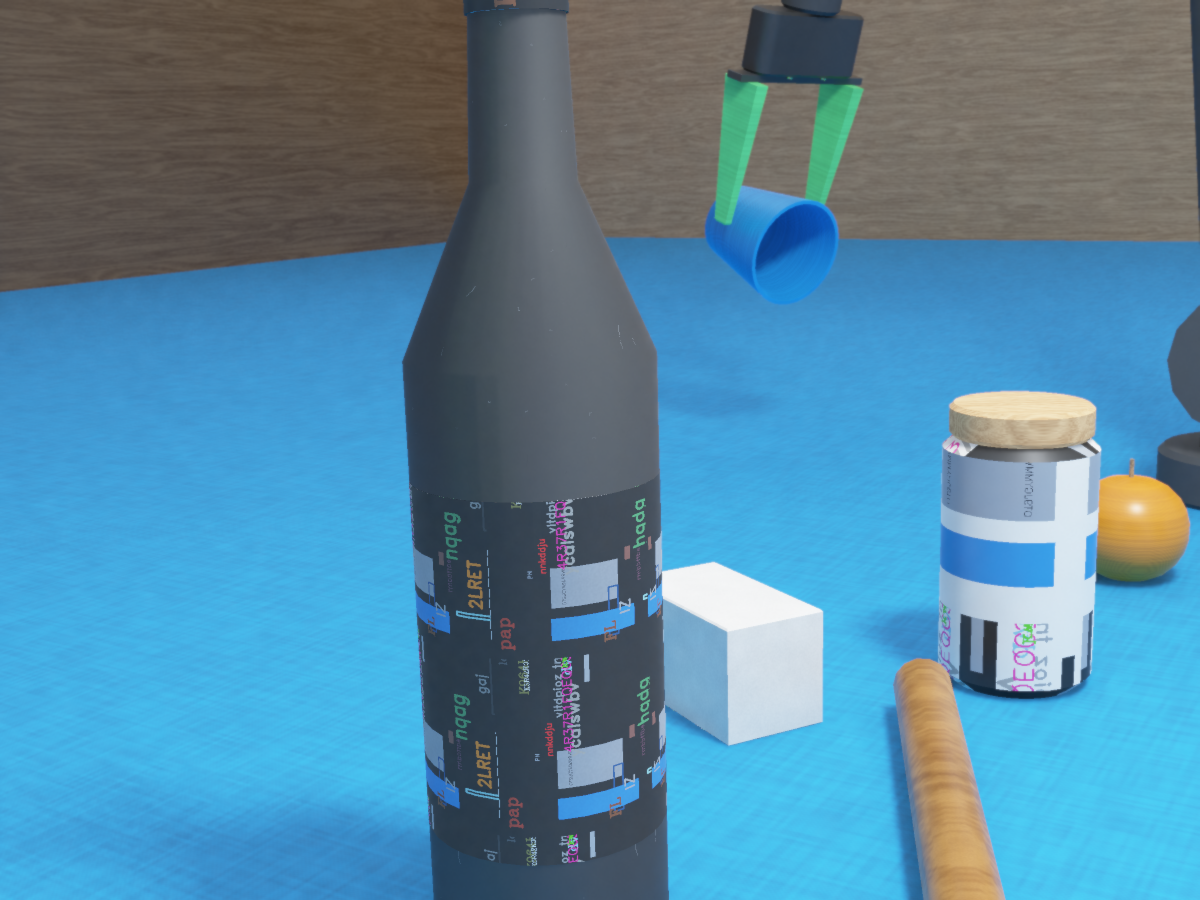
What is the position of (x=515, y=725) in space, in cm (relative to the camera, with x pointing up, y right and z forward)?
(-7.9, -2.4, 41.0)

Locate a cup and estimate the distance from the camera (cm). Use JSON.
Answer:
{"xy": [782, 247], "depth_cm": 119.2}

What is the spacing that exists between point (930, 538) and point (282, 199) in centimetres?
290.2

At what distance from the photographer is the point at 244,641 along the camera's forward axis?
0.744 meters

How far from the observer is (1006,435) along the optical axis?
2.007 ft

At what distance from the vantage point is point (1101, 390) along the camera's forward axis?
4.595ft

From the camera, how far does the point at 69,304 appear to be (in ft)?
8.505

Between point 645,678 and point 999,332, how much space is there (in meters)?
1.520

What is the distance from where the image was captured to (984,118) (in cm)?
347.7

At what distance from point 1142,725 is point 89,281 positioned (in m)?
2.845

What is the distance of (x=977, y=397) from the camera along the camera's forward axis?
2.142ft

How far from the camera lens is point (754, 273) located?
1120 millimetres

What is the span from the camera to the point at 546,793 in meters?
0.414

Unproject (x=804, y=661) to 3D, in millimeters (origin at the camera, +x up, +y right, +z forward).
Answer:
(-90, 87, 605)

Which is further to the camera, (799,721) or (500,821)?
(799,721)

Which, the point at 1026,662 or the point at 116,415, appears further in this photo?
the point at 116,415

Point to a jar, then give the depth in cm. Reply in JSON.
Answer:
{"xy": [1018, 543], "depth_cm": 61.6}

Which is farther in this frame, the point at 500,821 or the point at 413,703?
the point at 413,703

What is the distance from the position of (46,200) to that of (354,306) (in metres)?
0.965
